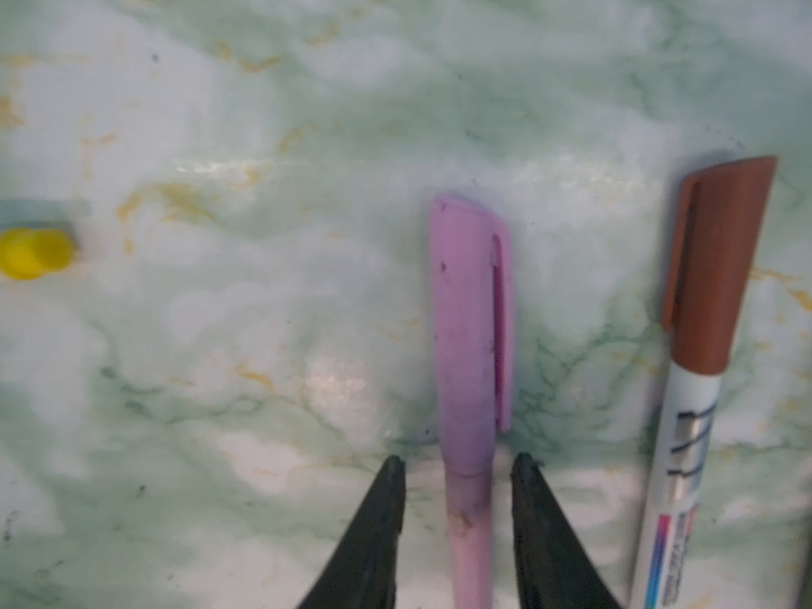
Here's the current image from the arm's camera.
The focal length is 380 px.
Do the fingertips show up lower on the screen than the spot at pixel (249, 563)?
No.
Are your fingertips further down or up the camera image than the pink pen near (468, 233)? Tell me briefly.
In the camera image, the fingertips appear further down.
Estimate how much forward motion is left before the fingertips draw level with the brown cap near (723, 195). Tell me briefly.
Looks like 0.009 m.
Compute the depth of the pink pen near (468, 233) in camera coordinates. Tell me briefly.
Approximately 0.073 m.
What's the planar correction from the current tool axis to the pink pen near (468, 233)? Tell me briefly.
You'd move 0.004 m to the right and 0.059 m up.
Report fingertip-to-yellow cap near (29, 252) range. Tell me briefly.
0.101 m, roughly.
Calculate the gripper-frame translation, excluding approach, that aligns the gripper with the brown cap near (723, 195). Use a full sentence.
The move is 0.052 m to the right and 0.066 m up.
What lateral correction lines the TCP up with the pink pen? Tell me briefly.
About 0.004 m to the right, I think.
